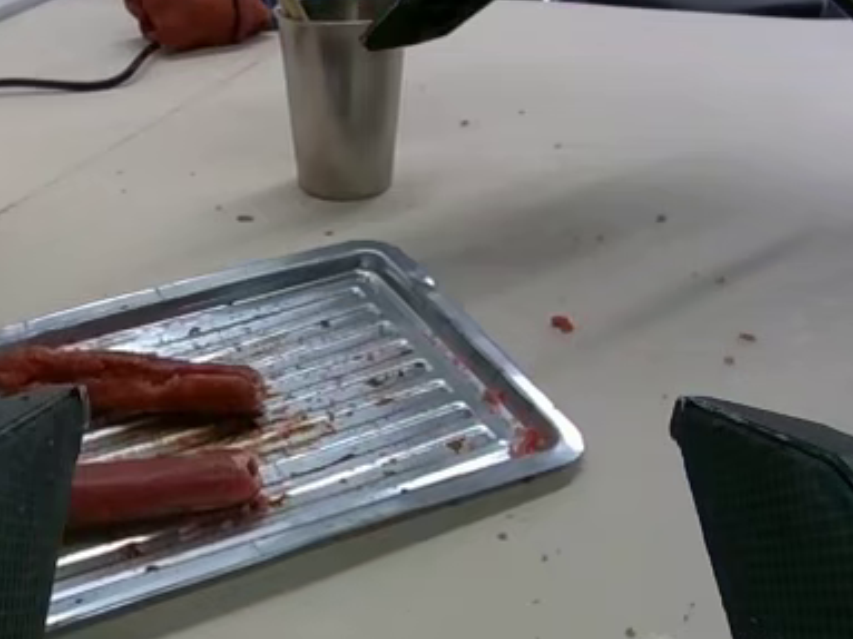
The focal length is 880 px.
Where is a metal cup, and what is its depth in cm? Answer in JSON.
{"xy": [344, 87], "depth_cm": 40.2}
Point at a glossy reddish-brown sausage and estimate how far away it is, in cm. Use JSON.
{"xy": [145, 488], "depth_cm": 23.8}
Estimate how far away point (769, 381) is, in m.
0.295
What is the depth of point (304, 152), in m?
0.435
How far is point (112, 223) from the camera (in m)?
0.427
